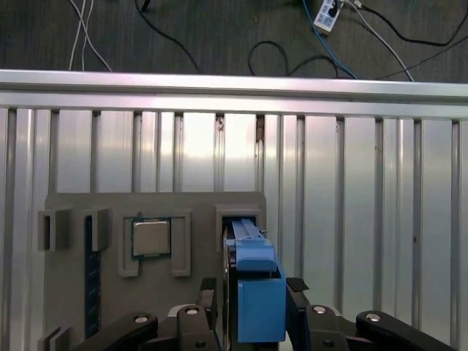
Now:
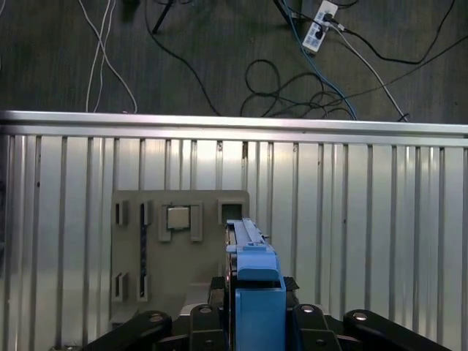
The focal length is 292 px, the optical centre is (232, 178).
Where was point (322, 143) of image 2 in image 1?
[380, 118]
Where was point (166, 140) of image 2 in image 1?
[134, 112]
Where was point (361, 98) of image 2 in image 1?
hidden
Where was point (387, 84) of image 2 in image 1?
[409, 68]
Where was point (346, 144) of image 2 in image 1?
[419, 119]
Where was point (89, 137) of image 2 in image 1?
[11, 108]
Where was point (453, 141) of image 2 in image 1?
out of view
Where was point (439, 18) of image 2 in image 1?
out of view
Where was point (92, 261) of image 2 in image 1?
[14, 309]
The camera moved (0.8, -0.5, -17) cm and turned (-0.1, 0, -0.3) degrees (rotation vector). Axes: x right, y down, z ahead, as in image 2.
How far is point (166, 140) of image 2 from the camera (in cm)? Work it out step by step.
In image 1: (134, 112)
Lens distortion: small
Without the rotation = (134, 112) rotated by (0.1, 0, 0.3) degrees = (134, 111)
Disparity in x = 134 - 166 = -32 px
Pixels from centre = 134 - 232 = -98 px
Depth = (focal length * move right - pixels from centre * move ahead) / disparity = (292 * 0.8 - (-98) * (-17)) / (-32) = (233.6 - 1666) / (-32) = -1432.4 / (-32) = 44.8 cm
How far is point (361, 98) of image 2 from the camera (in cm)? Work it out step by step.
In image 1: hidden, so can't triangulate
Depth by eye ≈ 132.1 cm
